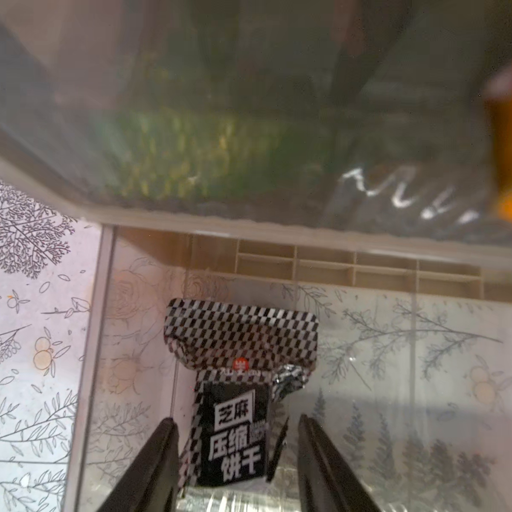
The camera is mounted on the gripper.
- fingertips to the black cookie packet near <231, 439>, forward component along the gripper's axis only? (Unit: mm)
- 5 millimeters.
